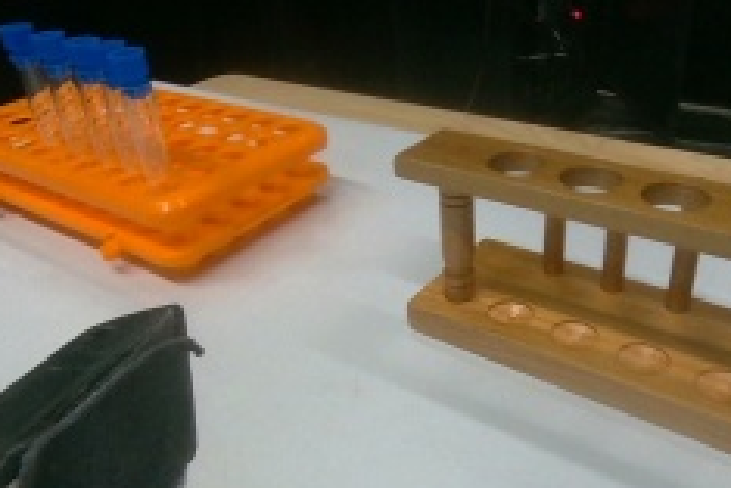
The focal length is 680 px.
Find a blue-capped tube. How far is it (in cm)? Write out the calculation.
Location: (125, 63)
Opposite edges: (122, 48), (151, 178)
Apparent size = √((151 - 122)² + (178 - 48)²) = 133 px
Physical size ≈ 6.2 cm
Distance from the camera = focal length × physical size / apparent size = 680 × 6.2 / 133 = 31.7 cm
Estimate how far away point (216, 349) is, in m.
0.308
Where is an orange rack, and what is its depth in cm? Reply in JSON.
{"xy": [244, 172], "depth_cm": 35.9}
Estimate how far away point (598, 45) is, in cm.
207.9
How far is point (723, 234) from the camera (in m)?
0.202
